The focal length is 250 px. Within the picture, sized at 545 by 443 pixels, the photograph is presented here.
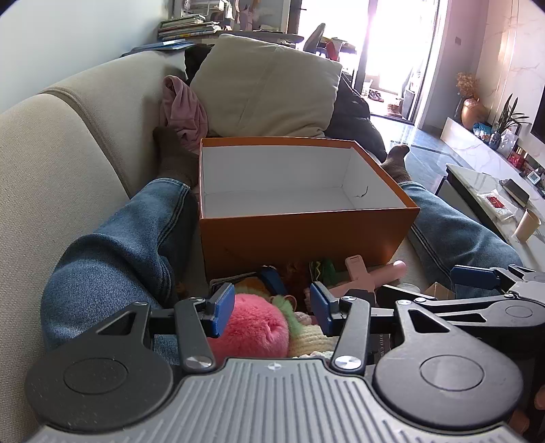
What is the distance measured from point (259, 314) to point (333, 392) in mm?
137

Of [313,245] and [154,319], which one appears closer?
[154,319]

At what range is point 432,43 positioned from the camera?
1.749m

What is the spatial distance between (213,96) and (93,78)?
0.306m

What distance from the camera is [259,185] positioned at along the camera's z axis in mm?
431

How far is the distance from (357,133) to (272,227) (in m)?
0.576

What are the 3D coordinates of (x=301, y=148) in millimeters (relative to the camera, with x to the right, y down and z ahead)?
(46, -132, 399)

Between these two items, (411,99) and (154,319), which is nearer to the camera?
(154,319)

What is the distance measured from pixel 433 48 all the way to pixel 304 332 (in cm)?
302.2

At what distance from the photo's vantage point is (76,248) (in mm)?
194

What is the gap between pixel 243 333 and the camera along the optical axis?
0.171 meters

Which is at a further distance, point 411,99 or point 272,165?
point 411,99

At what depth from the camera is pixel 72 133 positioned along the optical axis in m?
0.318

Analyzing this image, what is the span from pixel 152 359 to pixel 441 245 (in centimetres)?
39.8

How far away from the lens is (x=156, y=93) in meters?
0.557

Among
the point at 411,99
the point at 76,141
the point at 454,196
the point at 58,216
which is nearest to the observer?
the point at 58,216

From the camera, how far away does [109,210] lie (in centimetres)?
40.3

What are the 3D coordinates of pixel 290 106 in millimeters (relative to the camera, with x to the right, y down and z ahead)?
(41, -305, 576)

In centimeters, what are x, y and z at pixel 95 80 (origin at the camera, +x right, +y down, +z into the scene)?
(-37.9, -31.8, 37.3)

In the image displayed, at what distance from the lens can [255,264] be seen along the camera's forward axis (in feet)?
0.917

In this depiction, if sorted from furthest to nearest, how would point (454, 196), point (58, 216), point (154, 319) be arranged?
point (454, 196)
point (58, 216)
point (154, 319)

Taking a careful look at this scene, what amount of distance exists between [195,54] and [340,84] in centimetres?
48.0

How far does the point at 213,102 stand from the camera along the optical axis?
566 millimetres
